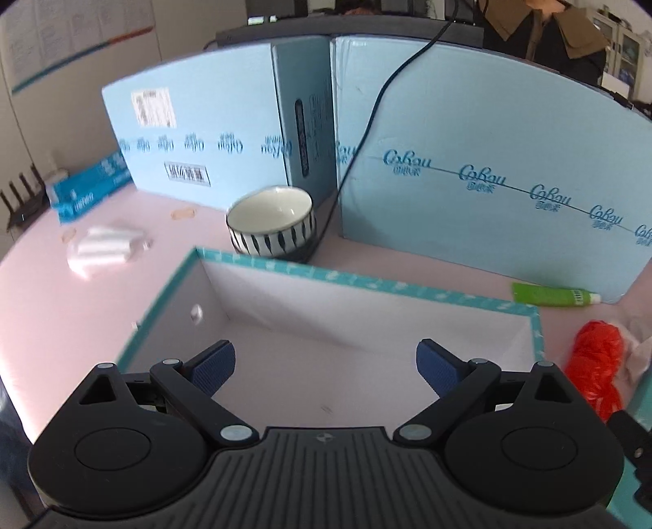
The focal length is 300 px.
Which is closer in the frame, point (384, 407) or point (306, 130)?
point (384, 407)

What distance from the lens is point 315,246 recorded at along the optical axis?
1.273ft

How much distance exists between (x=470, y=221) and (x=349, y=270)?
0.164 metres

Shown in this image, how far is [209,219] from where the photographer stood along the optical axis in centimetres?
49.1

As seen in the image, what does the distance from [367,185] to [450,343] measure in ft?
0.667

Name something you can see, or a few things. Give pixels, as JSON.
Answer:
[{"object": "pink desk", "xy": [61, 293]}]

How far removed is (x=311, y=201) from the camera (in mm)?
360

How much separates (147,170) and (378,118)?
0.498m

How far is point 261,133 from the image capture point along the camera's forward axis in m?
0.353

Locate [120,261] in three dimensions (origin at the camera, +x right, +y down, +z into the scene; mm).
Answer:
(-344, -20, 430)

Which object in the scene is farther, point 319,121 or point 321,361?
point 319,121

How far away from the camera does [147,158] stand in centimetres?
50.6

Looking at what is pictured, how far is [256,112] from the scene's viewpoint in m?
0.331

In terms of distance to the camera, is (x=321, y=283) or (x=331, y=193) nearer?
(x=321, y=283)

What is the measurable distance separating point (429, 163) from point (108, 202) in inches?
27.59

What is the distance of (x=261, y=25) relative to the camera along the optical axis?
337 millimetres

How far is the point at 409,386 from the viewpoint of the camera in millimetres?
277

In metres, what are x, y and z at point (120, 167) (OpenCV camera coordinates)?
(-0.534, -0.277, 0.629)
